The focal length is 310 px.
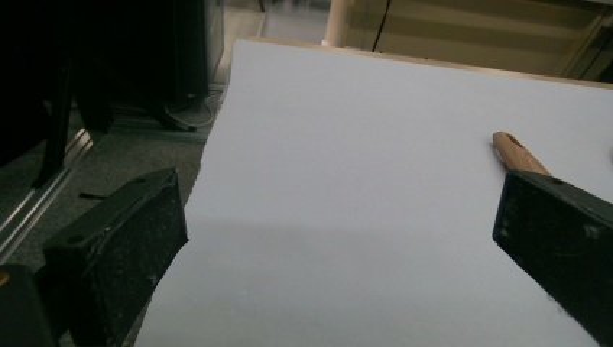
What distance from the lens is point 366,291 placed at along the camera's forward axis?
150mm

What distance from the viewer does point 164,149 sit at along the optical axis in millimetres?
1318

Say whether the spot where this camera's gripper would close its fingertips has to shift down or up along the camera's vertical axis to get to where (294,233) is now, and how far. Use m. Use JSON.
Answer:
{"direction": "down", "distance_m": 0.030}

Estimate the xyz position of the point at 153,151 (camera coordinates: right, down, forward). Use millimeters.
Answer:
(-633, -95, 1298)

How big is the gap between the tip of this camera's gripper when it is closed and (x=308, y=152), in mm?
117

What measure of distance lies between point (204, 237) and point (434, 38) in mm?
1680

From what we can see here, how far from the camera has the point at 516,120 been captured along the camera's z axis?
0.310m

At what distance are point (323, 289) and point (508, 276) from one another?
10.0cm

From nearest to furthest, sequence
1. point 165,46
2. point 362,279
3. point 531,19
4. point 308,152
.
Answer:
point 362,279 → point 308,152 → point 165,46 → point 531,19

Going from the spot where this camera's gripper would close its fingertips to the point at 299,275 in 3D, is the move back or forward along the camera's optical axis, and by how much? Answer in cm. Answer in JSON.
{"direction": "forward", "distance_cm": 4.1}

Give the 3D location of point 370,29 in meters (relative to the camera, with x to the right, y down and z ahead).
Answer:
(0.306, -0.687, 1.489)

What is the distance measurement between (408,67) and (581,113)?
19.8 cm

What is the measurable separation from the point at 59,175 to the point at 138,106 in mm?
432

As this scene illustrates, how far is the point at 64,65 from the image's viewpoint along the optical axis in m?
1.031

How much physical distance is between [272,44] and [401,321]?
0.328 metres

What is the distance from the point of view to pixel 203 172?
0.196 m

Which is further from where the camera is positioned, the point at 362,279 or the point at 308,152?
the point at 308,152

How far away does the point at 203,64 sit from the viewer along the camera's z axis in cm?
137.4

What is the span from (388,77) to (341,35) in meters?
1.309

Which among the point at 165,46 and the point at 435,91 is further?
the point at 165,46

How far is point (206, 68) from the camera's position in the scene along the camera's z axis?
139.7 cm

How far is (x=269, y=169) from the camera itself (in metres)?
0.207

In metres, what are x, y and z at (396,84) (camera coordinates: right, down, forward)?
(0.097, -0.096, 0.336)

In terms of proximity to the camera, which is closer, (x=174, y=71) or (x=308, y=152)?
(x=308, y=152)

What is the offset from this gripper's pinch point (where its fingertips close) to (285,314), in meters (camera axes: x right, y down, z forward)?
(-0.019, 0.060, 0.026)

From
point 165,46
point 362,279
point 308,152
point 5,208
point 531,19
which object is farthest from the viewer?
point 531,19

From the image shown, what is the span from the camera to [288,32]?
2.839 metres
